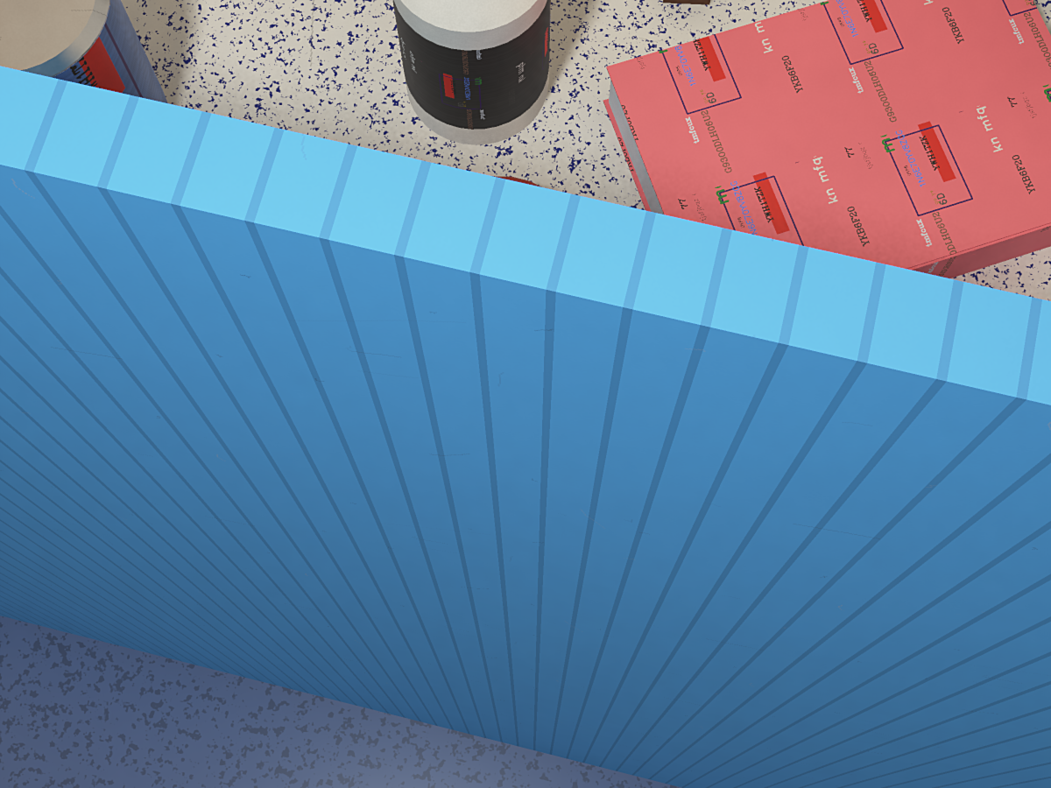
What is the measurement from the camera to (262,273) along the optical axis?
314mm

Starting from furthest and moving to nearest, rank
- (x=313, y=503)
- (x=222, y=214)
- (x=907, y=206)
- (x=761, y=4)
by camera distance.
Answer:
(x=761, y=4) → (x=907, y=206) → (x=313, y=503) → (x=222, y=214)

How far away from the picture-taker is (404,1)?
0.591 m

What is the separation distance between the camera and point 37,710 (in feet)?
4.405

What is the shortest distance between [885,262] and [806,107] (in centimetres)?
7.6

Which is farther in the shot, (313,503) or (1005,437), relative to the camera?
(313,503)

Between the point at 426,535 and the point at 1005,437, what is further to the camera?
the point at 426,535

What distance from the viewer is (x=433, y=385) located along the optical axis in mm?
360

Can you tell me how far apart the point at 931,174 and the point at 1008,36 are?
0.076 m

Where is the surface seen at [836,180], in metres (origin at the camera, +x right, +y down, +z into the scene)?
(0.130, -0.089, 0.639)

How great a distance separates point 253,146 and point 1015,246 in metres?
0.438

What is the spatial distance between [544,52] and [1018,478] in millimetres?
371

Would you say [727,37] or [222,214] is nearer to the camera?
[222,214]

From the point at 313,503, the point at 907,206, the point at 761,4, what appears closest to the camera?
the point at 313,503

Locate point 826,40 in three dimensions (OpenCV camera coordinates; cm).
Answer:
(13.0, -15.2, 65.9)

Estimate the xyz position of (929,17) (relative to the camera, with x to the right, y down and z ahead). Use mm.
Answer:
(175, -163, 662)

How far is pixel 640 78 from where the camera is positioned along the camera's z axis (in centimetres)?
65.4

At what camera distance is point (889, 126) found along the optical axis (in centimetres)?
64.6

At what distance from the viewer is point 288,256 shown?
0.988ft

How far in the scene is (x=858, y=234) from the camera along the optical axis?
63.2cm

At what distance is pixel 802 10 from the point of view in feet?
2.177

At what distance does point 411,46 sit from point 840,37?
7.36 inches

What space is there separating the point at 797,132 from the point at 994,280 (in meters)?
0.108
